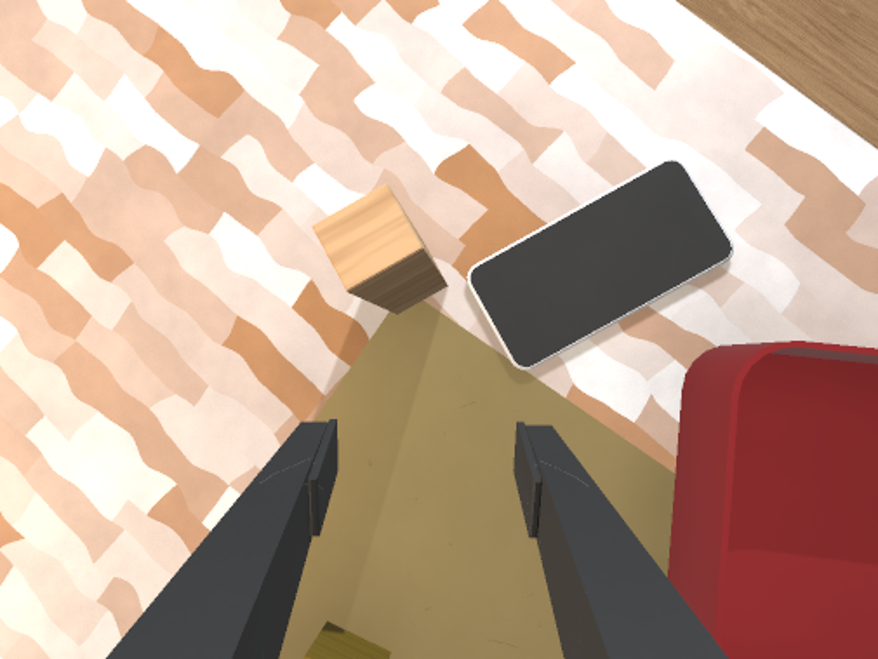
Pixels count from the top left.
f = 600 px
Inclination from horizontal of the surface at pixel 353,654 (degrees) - 90°
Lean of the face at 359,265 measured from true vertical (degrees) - 90°
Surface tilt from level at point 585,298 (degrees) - 0°
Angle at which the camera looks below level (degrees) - 84°
